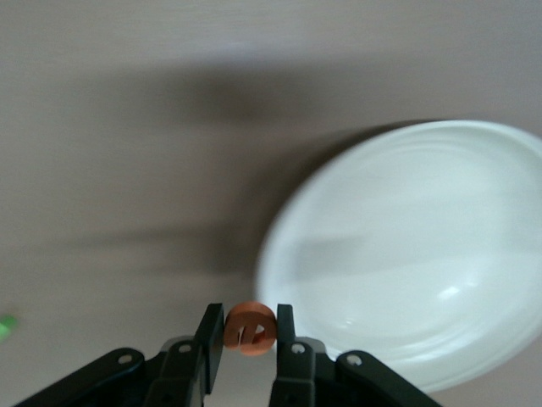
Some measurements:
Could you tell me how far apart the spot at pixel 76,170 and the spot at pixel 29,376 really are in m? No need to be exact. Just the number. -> 0.18
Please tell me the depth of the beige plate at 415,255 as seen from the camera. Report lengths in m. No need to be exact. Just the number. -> 0.22
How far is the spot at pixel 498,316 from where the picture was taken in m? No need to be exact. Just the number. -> 0.23
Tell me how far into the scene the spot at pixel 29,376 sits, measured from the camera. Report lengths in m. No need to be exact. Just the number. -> 0.25
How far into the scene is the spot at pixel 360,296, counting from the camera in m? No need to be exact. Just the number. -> 0.23
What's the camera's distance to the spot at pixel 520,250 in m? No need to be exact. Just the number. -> 0.21
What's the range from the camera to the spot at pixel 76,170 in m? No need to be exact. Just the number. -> 0.19
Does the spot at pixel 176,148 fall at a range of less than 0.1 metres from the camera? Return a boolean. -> false
